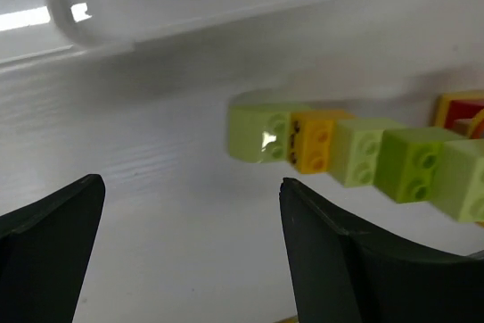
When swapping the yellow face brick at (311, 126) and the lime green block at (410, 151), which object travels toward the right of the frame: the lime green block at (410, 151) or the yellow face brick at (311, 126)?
the yellow face brick
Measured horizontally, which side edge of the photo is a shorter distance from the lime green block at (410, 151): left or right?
right
